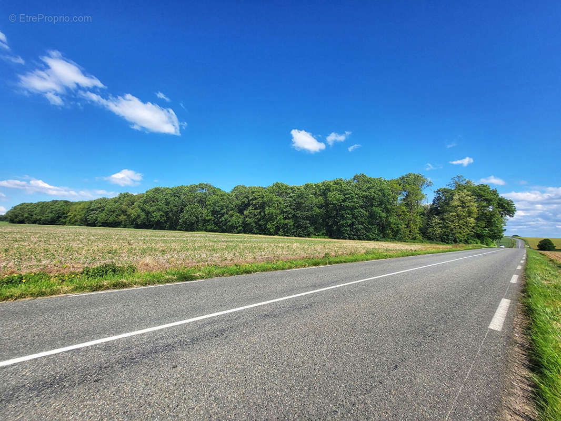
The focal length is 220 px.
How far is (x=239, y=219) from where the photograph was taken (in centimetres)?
6056

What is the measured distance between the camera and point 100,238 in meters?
23.1

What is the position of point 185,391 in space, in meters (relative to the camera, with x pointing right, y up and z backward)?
(-0.93, -1.77, -2.16)

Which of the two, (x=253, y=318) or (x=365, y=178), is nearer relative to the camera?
(x=253, y=318)

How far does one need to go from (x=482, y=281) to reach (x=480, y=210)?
59183 millimetres

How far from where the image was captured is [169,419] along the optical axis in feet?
6.03

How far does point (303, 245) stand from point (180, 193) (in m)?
60.6

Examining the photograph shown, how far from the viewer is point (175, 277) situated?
23.5 ft

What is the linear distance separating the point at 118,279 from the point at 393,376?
7.23 m

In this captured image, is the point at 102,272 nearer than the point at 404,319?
No

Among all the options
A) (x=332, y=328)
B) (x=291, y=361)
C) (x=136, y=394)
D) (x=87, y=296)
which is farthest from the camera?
(x=87, y=296)

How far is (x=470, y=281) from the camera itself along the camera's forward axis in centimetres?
805

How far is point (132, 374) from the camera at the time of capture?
7.91 ft

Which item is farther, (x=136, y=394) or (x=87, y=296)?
(x=87, y=296)

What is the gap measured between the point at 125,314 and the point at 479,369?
555cm

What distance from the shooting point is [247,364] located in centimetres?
265

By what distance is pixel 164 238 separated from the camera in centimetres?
2975

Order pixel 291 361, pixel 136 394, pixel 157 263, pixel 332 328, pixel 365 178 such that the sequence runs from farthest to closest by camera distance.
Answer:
pixel 365 178 → pixel 157 263 → pixel 332 328 → pixel 291 361 → pixel 136 394

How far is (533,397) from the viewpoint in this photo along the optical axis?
2271mm

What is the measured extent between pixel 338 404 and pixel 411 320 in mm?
2845

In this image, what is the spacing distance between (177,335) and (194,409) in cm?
160

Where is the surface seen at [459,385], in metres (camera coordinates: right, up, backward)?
(1.95, -1.91, -2.40)

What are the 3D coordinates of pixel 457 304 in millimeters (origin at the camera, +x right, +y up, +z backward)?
(4222, -2240, -5250)
